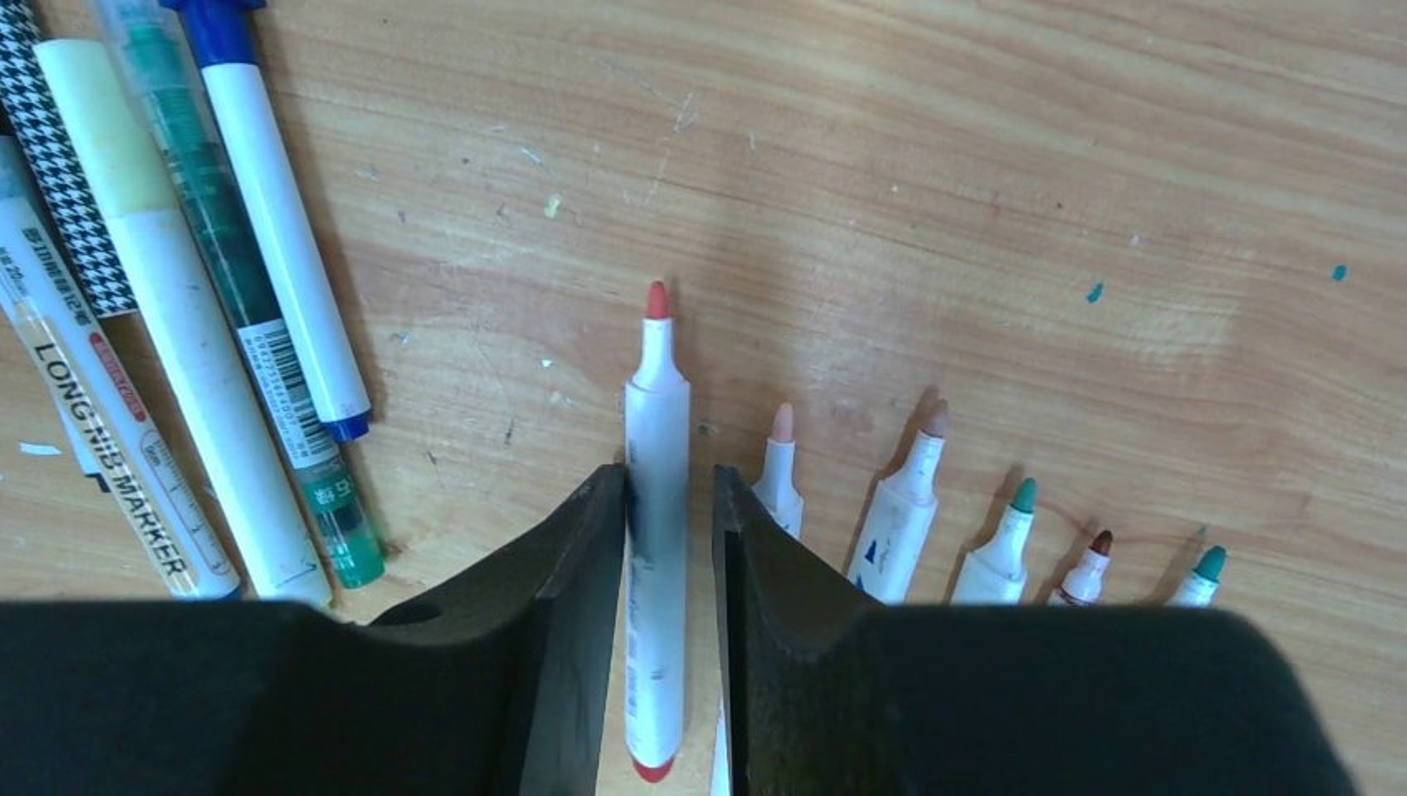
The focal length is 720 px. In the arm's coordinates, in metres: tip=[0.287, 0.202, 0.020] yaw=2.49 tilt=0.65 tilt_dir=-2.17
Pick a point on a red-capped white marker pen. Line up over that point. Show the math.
Red-capped white marker pen: pixel (657, 388)
Spot straight below the gripper: (668, 487)
Gap right in the image ≈ -0.001 m
Gap up in the image ≈ 0.023 m
Image right, in the arm's axes = (cos(yaw), sin(yaw)) = (cos(2.49), sin(2.49)) = (-0.795, 0.606)
Image up, in the arm's axes = (-sin(yaw), cos(yaw)) = (-0.606, -0.795)
Move = gap right × image right + gap up × image up = -0.001 × (-0.795, 0.606) + 0.023 × (-0.606, -0.795) = (-0.013, -0.019) m
Target = tip + move = (0.287, 0.202) + (-0.013, -0.019) = (0.274, 0.183) m
Distance to move = √((-0.013)² + (-0.019)²) = 0.023 m
Lined up before moving (within 0.02 m)? 0.023 ≥ 0.02, so no
